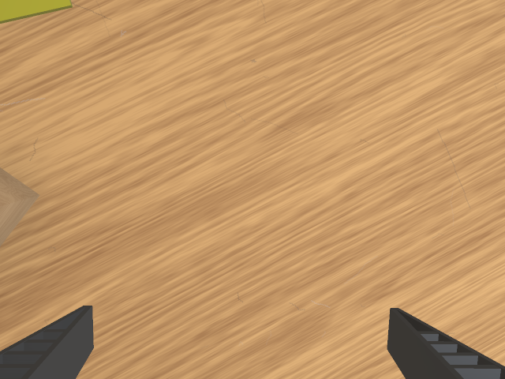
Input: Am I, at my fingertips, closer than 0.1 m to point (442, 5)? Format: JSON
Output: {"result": false}
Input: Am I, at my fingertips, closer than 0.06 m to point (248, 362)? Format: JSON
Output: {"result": false}
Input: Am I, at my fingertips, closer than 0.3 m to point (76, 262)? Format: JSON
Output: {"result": true}
